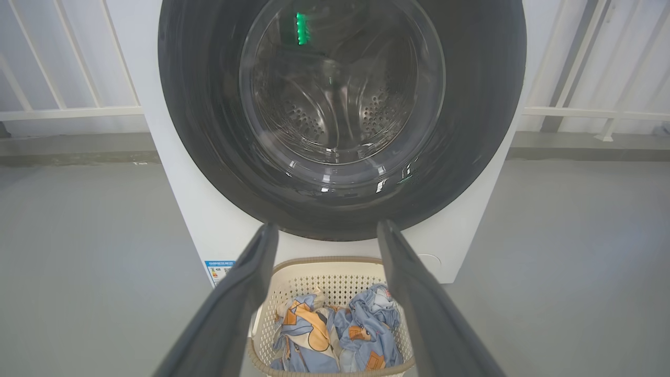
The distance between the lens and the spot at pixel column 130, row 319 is 54.5 cm.
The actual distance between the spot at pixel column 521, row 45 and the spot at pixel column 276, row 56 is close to 31.3 cm.
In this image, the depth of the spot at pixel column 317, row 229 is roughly 45.0 cm.
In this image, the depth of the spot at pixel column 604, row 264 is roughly 68.1 cm.
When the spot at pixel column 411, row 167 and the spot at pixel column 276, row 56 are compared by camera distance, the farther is the spot at pixel column 411, row 167.
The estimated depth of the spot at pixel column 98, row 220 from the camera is 80.3 cm.
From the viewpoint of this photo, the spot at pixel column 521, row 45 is 29.9 cm away.
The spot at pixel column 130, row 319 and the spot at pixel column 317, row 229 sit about 47.9 cm from each other.
